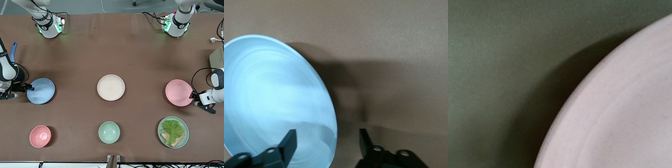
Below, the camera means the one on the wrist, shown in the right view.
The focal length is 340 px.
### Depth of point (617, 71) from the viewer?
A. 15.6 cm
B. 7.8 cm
A.

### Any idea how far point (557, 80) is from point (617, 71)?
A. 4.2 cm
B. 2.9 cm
B.

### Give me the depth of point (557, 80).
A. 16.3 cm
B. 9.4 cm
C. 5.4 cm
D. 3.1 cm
A.

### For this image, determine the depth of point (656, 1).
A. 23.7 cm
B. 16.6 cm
B.

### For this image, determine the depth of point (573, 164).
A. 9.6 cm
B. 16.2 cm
B.

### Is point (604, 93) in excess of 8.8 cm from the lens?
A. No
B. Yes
B.

